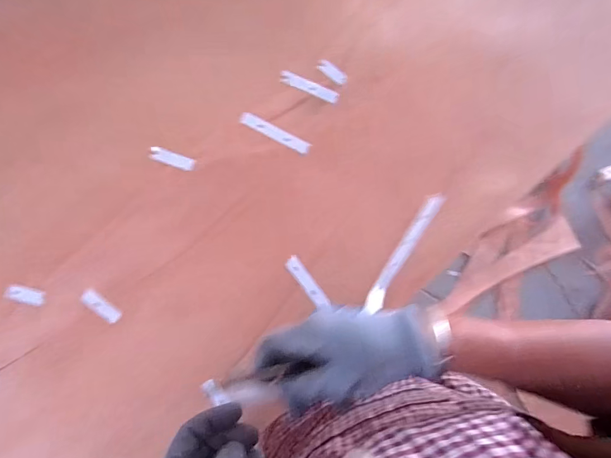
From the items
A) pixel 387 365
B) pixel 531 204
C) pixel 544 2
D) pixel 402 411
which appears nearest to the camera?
pixel 387 365

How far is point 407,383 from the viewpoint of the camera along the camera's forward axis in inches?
18.90

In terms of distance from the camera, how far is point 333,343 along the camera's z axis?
0.261 m

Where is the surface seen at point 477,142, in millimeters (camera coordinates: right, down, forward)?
(202, -102, 417)

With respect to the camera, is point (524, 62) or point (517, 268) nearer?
point (524, 62)

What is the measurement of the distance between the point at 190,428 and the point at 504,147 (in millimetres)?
445

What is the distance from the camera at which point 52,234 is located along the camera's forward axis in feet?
1.248

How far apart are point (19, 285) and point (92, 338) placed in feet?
0.310

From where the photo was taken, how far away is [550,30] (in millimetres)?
435

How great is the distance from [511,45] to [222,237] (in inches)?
16.43

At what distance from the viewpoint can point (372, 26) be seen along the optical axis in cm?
42.6

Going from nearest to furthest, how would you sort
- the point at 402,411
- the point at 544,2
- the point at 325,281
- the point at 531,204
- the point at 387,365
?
1. the point at 387,365
2. the point at 402,411
3. the point at 325,281
4. the point at 544,2
5. the point at 531,204

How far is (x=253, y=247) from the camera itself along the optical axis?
410mm

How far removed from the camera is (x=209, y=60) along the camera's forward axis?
0.404 meters

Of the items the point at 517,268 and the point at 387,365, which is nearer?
the point at 387,365

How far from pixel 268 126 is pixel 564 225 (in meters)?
1.316

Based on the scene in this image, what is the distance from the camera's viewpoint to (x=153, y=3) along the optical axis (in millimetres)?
399

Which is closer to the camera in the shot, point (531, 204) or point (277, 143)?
point (277, 143)

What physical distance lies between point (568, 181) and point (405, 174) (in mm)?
1194

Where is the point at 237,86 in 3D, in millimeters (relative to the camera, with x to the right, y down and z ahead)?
(-78, -162, 406)

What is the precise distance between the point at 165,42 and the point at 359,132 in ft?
0.793

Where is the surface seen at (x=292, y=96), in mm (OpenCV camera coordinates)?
(-15, -153, 411)

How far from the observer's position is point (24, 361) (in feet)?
1.211
